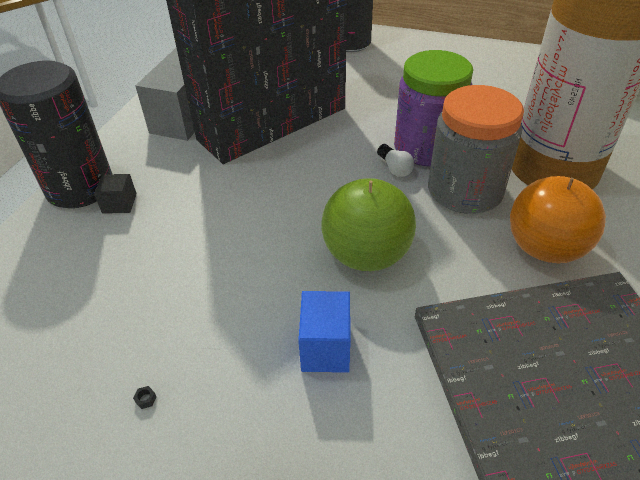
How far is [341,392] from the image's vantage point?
0.392m

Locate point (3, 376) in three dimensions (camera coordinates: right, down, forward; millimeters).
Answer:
(-231, 100, 407)

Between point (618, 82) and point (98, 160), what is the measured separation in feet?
1.493

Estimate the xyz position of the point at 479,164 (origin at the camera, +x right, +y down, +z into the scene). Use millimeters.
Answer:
(134, -64, 469)

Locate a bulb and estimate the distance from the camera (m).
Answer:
(396, 160), 0.540 m

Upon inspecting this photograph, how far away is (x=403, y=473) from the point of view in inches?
13.84

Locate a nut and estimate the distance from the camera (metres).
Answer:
[143,392], 0.391 metres

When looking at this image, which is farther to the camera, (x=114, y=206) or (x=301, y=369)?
(x=114, y=206)

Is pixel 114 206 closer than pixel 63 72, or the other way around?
pixel 63 72

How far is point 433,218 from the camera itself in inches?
20.23

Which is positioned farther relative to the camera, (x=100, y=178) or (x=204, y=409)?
(x=100, y=178)

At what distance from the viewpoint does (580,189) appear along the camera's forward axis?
0.438 metres

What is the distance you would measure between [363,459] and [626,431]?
0.553 ft

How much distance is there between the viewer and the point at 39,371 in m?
0.409

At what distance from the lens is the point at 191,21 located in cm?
47.7

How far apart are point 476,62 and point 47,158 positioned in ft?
1.703

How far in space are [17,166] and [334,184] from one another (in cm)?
178.3

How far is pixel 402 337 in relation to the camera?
1.388 ft

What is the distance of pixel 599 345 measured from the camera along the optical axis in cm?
40.0
